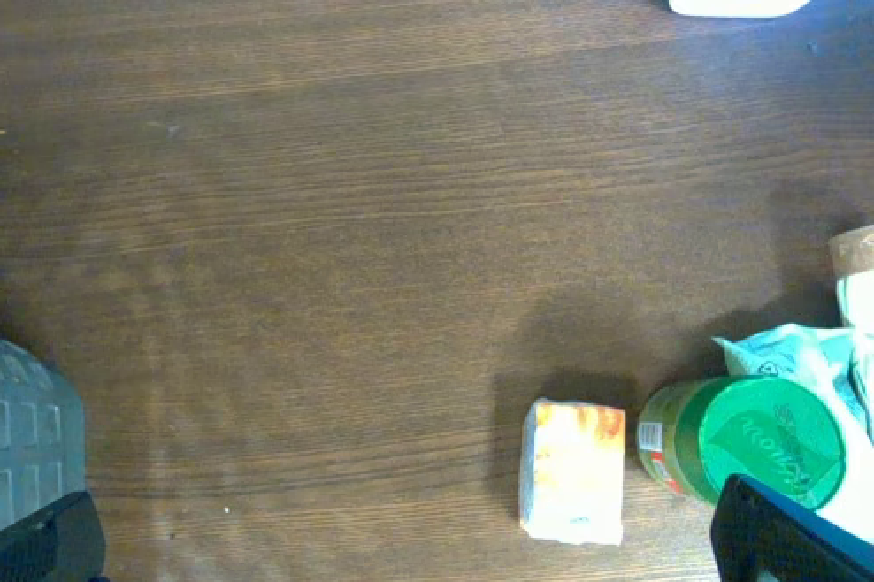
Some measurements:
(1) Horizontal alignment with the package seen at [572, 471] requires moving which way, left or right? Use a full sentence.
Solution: Compared with the jaws, the package seen at [572, 471] is off to the right.
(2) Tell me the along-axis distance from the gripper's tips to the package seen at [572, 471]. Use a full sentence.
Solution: The approach depth from the fingertips to the package seen at [572, 471] is about 17.7cm.
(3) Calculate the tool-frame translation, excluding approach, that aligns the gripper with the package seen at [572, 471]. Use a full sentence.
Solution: The alignment correction needed for the package seen at [572, 471] in the end effector's frame is 9.8cm to the right and 14.2cm down.
